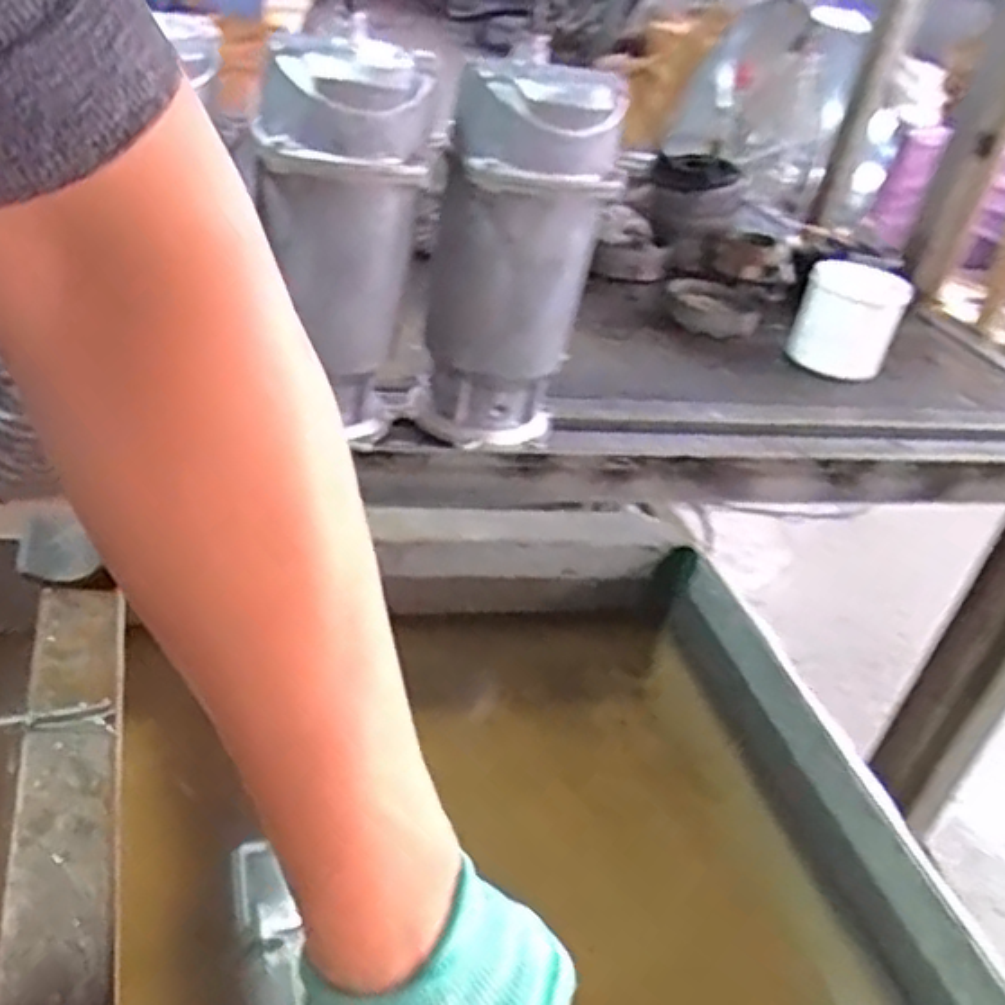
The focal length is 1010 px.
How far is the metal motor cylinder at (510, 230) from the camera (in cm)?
81.3
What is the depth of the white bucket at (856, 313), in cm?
111.6
